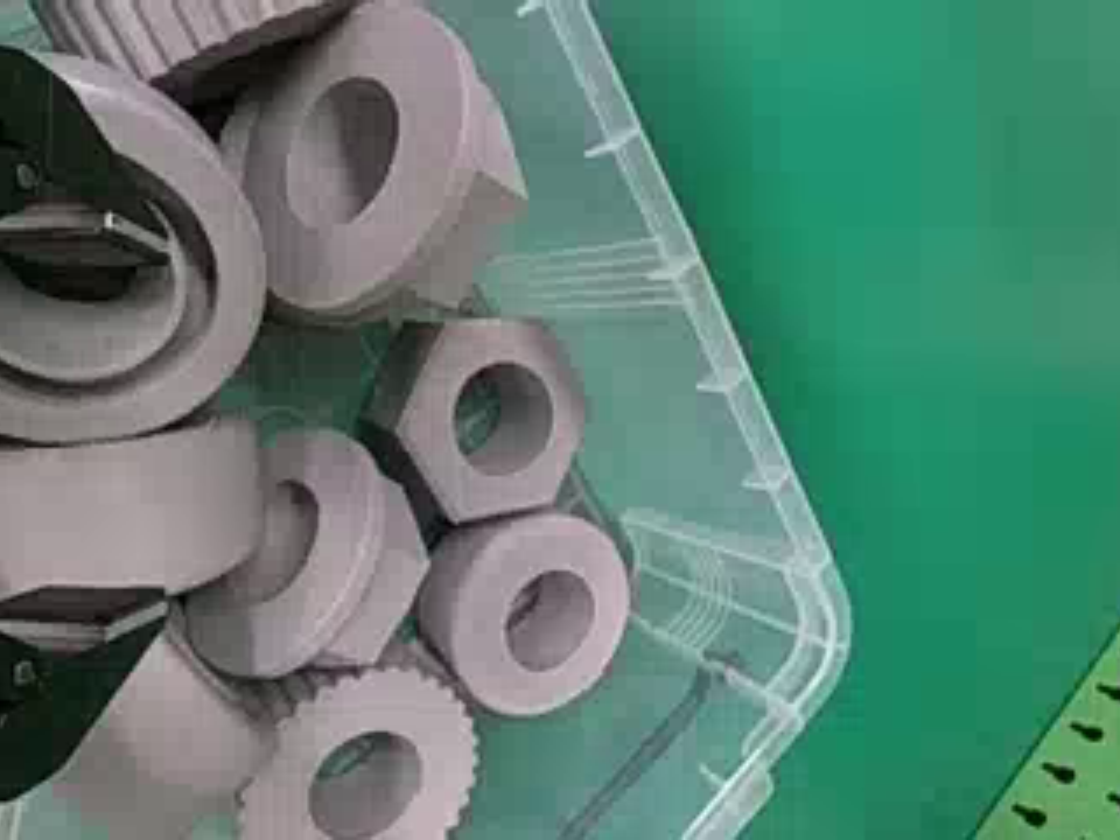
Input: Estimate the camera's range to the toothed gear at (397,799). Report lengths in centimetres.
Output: about 33.8 cm
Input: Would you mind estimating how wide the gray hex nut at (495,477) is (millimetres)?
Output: about 97 mm
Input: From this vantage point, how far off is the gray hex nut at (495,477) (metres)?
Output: about 0.333 m
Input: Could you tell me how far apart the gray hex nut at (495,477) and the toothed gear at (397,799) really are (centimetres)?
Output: about 15.2 cm
